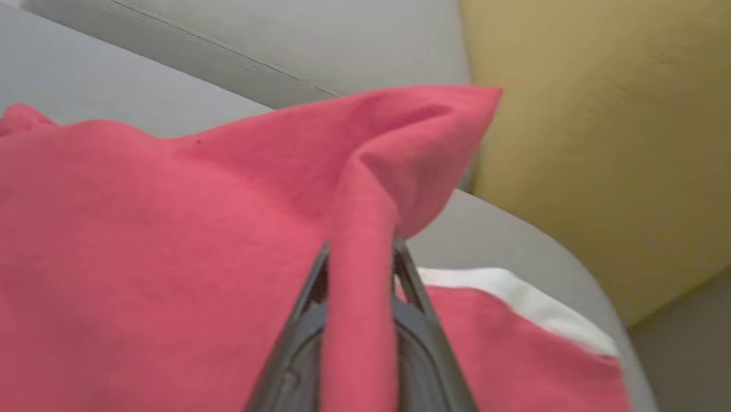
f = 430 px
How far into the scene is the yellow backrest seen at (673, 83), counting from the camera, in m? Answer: 0.391 m
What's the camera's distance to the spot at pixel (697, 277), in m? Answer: 0.533 m
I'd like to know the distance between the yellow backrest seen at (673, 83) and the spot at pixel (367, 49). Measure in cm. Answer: 33.7 cm
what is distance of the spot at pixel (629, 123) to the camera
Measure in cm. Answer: 42.0 cm
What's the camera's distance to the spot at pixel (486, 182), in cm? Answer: 52.8 cm
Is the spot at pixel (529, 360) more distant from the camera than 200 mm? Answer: yes
